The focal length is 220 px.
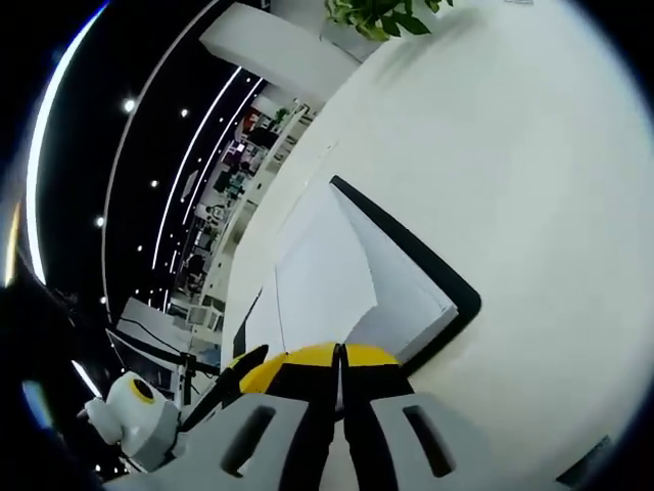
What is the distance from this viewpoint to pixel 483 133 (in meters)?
0.14

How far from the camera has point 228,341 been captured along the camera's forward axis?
557mm

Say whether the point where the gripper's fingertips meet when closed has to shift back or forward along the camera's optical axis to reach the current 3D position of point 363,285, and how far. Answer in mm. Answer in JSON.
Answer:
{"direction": "forward", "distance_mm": 59}

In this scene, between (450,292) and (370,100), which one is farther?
(370,100)

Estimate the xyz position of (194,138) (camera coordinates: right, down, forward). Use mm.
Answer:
(-3190, -2538, 3623)

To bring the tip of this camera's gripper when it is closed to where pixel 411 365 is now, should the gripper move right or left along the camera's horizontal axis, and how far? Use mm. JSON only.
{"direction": "right", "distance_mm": 48}

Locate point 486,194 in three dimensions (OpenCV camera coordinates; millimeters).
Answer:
(111, -41, 126)

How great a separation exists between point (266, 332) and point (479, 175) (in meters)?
0.35

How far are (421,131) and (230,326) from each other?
2.269ft

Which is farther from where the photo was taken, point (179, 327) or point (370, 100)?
point (179, 327)

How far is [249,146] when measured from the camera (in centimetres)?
440.4

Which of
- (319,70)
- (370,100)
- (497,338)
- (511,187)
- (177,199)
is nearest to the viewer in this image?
(497,338)

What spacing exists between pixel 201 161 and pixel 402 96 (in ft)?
22.02

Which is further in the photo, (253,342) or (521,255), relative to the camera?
(253,342)

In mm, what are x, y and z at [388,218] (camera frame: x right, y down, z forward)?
(52, -32, 207)

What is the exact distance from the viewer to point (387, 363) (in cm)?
8.2

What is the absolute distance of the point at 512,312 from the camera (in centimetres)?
8.7

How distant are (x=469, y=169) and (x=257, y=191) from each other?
2367 millimetres

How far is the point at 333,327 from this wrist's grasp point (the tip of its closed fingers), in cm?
6.8

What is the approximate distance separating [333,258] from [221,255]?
103.98 inches

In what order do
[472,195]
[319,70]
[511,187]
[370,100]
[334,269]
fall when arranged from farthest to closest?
[319,70]
[370,100]
[334,269]
[472,195]
[511,187]

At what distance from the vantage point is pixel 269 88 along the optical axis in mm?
5117

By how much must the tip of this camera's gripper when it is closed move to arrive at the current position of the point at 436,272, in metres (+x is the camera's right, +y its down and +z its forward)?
(0.067, -0.046, 0.015)

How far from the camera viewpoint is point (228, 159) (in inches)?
169.34

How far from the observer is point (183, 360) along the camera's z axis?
1.590ft

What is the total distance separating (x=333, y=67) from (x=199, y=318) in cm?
402.6

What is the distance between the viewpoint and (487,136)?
0.14m
